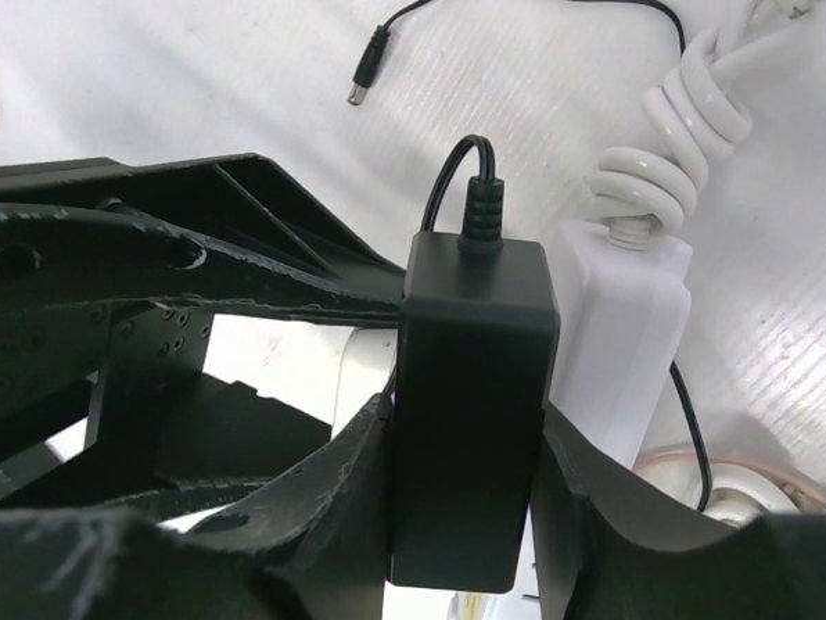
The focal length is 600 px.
(1) How wide is the black power adapter, so I know how far to open the claw? Measure in cm.
Solution: A grasp on the black power adapter requires a jaw opening of about 3.0 centimetres.
(2) Check the length of the black power adapter. Measure in cm.
Solution: In the real world, the longest dimension of the black power adapter is about 9.3 centimetres.
(3) How far away does the black power adapter sit from the point where this was shot? Measure in cm.
Solution: The black power adapter is at a depth of 11.1 centimetres.
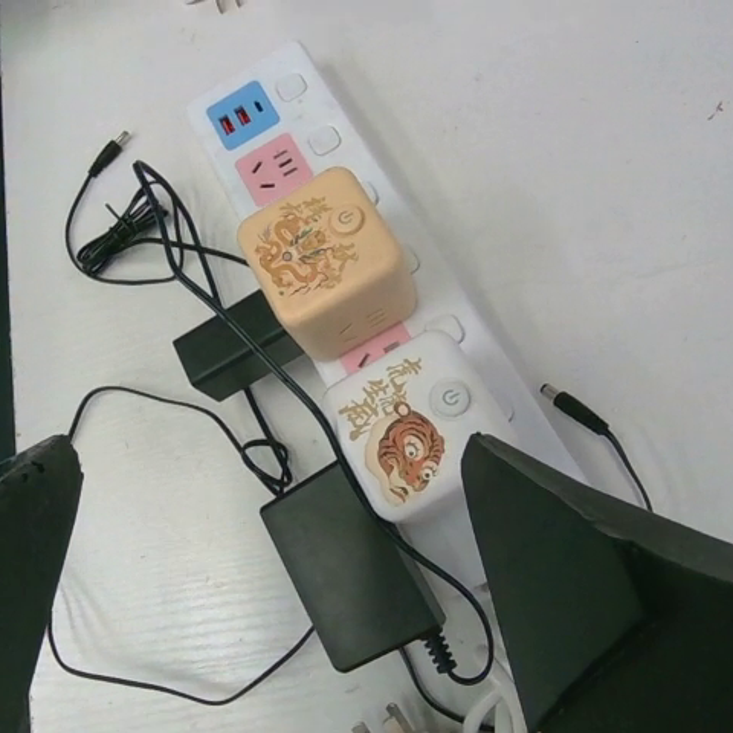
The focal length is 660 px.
(4) How wide is the beige dragon cube socket, so I know how far to open the claw? Measure in cm.
Solution: A grasp on the beige dragon cube socket requires a jaw opening of about 5.5 centimetres.
(5) How far away does the white power strip at column 275, row 130 sit from the point where this was shot? Measure in cm.
Solution: The white power strip at column 275, row 130 is at a depth of 36.0 centimetres.
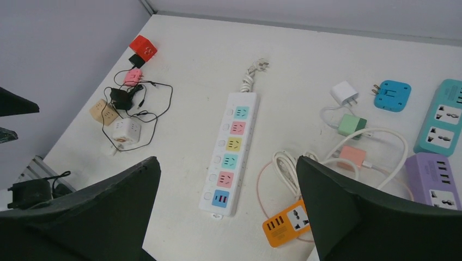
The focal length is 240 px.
(6) How wide is the plug at column 344, row 93, so I know how far to open the claw? Measure in cm.
Solution: A grasp on the plug at column 344, row 93 requires a jaw opening of about 5.0 centimetres.
(7) How far away does the long white power strip at column 225, row 174 sit from the point where this was shot? Measure in cm.
Solution: The long white power strip at column 225, row 174 is at a depth of 51.8 centimetres.
